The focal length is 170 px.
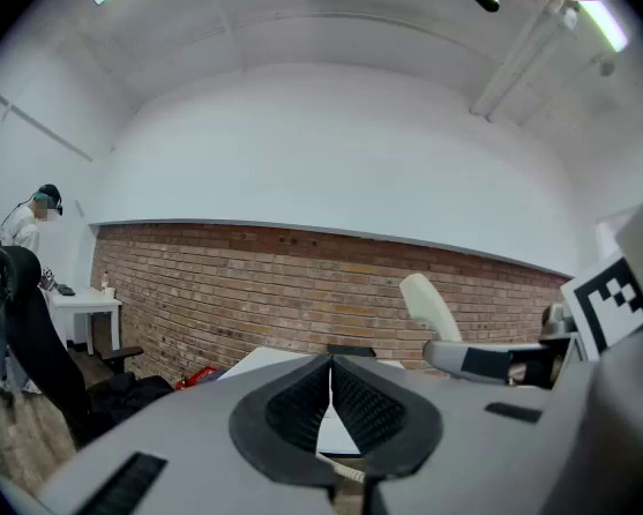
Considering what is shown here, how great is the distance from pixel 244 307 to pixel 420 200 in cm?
117.6

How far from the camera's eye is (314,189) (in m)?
0.906

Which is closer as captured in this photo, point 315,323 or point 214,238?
point 315,323

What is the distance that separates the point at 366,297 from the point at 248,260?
2.365 feet

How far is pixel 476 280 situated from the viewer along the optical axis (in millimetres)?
923

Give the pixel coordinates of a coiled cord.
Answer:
[344,470]

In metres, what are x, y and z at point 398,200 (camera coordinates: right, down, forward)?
(0.413, -0.313, 0.870)

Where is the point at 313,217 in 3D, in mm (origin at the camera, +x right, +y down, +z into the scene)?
(-42, -204, 881)

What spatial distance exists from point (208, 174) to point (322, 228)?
83.5cm

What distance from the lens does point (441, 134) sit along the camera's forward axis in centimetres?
88.2

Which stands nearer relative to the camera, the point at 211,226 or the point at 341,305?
the point at 341,305

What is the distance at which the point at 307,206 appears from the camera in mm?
893

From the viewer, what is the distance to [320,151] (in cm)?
94.4

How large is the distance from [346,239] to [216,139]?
117.3 centimetres

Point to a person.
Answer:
(28, 223)

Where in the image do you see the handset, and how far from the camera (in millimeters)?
[431,307], 154 millimeters

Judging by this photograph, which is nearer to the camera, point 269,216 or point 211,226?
point 269,216

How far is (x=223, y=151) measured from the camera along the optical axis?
3.283ft

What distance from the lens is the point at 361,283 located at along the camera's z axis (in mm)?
953

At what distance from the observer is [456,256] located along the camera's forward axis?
957 millimetres
